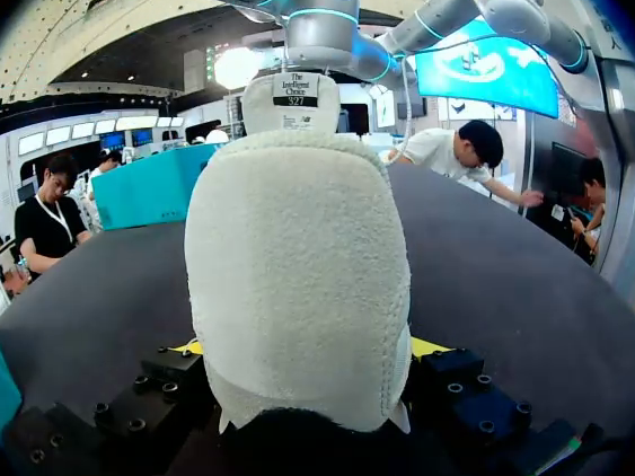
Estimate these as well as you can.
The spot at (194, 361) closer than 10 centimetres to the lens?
Yes.
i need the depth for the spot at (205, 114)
568.8 centimetres.
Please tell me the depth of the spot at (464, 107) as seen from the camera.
303.1 centimetres.
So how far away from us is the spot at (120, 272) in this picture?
23.7 centimetres.
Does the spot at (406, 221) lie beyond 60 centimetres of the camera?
No.
